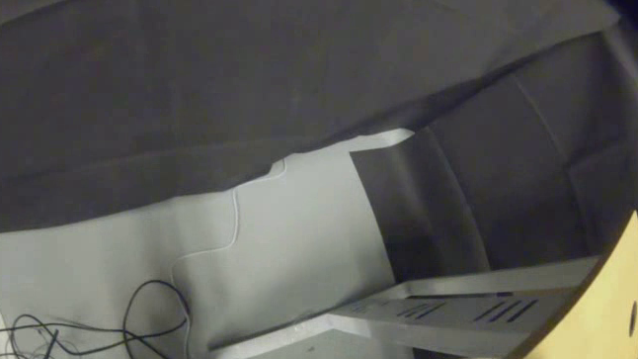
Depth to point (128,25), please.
approx. 30.9cm
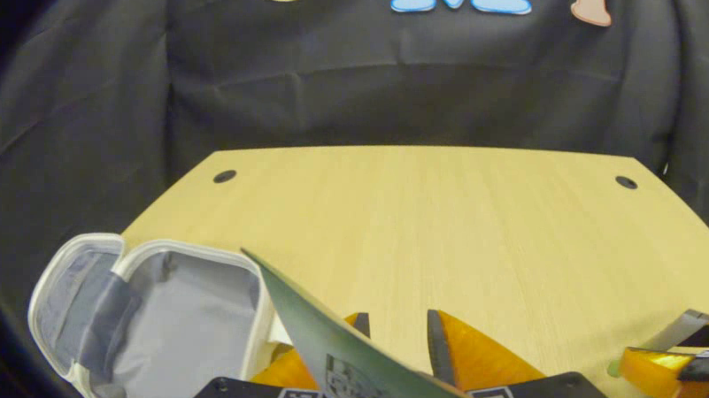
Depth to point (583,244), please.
approx. 31.7cm
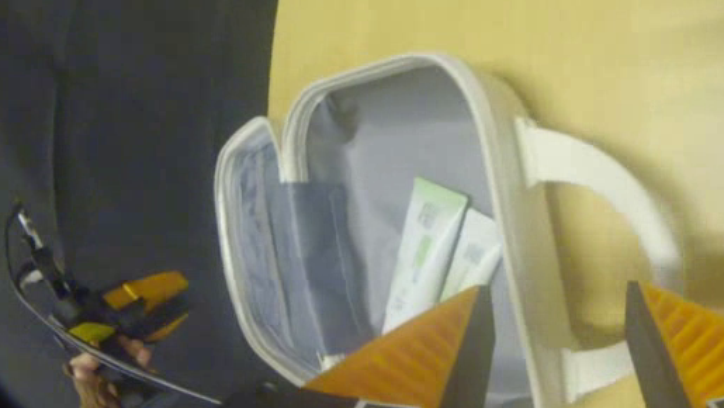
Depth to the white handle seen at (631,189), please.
approx. 11.2cm
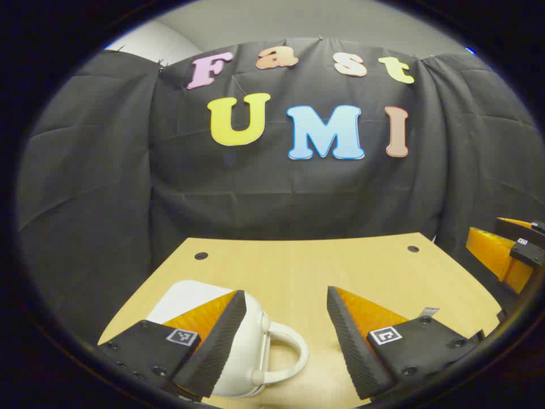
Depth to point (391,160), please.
approx. 98.3cm
